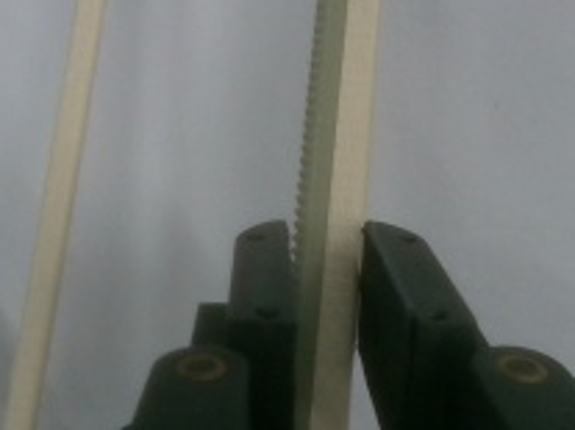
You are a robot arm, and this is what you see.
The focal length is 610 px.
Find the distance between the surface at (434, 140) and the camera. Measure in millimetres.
152 millimetres.
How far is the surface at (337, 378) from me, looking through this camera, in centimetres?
9.0 centimetres.
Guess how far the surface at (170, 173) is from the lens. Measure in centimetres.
14.7 centimetres.
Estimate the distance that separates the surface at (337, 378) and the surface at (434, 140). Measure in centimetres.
8.1 centimetres.
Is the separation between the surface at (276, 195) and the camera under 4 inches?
No.
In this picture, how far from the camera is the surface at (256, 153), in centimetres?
14.9 centimetres.
